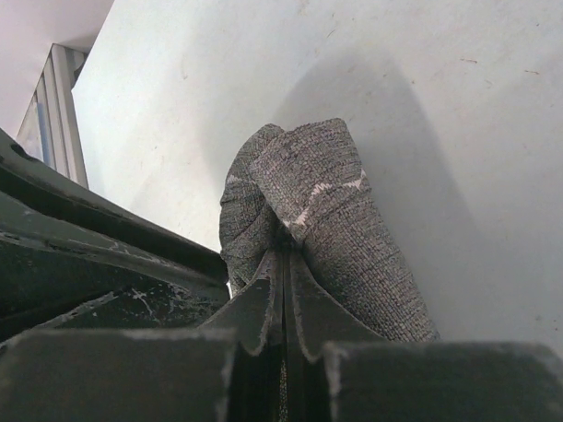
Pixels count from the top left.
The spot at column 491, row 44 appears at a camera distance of 4.5 in.
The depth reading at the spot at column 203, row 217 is 8.4 in.
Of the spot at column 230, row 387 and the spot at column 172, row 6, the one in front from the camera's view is the spot at column 230, row 387.
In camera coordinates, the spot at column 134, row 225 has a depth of 5.4 in.
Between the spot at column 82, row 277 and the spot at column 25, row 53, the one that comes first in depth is the spot at column 82, row 277.
